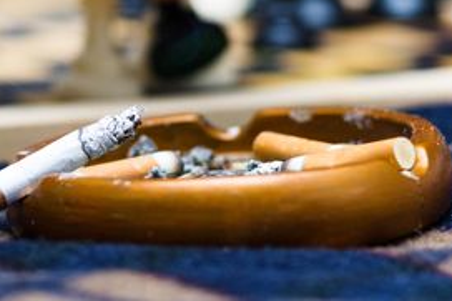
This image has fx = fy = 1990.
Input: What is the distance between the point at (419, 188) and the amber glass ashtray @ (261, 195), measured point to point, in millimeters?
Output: 42 mm
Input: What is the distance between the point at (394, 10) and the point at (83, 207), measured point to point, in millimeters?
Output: 371 mm
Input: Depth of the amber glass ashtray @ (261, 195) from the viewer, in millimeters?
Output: 449 mm
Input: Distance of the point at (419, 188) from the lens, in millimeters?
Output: 466 mm
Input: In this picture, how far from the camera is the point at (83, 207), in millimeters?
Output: 457 mm
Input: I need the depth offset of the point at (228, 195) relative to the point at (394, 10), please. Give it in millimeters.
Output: -356 mm
